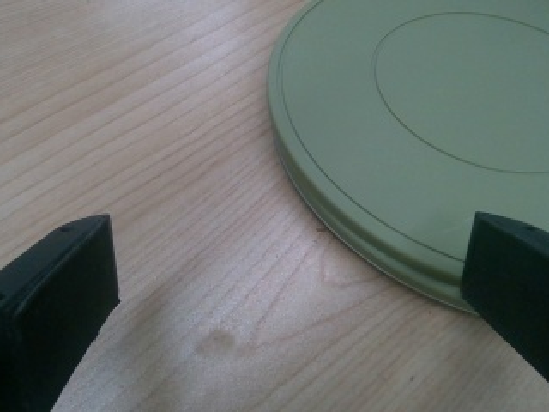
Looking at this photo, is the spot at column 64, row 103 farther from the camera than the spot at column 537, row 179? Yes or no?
Yes.
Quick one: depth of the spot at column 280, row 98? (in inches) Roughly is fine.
5 inches.
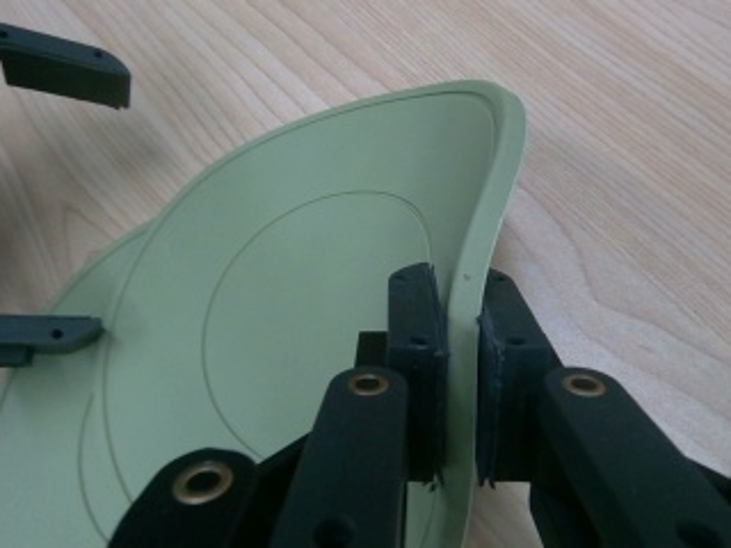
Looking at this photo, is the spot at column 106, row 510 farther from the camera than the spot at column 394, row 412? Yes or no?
Yes.
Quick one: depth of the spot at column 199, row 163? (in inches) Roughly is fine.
8 inches.
